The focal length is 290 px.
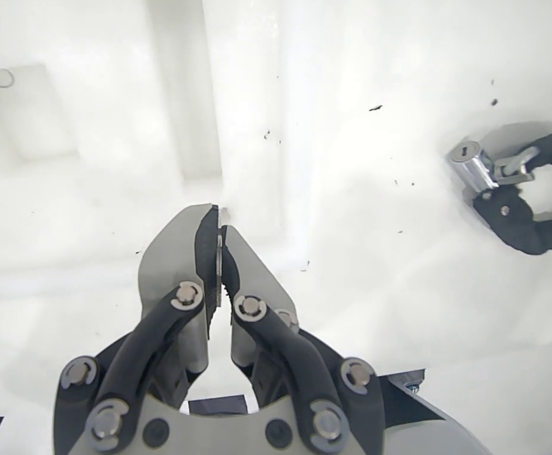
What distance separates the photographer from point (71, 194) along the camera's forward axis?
0.132m

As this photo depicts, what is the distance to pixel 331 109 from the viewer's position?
176 millimetres

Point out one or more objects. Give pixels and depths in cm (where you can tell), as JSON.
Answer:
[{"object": "white tray", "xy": [35, 30], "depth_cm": 9.9}, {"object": "key", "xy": [220, 248]}, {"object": "silver keyhole cylinder", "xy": [472, 170], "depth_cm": 20.4}]

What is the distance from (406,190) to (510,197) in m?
0.072

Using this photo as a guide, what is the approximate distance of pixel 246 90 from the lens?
150 millimetres

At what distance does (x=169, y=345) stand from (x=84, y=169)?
10.5 cm

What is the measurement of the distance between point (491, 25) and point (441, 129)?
2.31 inches

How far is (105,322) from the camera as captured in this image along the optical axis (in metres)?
0.240

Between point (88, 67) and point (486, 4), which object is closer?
point (88, 67)

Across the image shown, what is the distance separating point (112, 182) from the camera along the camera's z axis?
13.6 cm

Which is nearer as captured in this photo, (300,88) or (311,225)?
(300,88)

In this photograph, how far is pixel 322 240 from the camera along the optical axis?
0.232 meters

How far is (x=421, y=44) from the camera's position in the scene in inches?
6.54

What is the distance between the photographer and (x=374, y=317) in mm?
303

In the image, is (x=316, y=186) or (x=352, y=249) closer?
(x=316, y=186)

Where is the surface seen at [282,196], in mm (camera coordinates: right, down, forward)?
(4, -21, 196)

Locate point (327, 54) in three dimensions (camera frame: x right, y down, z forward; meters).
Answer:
(0.027, -0.092, 0.157)

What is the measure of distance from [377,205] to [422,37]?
0.344 feet
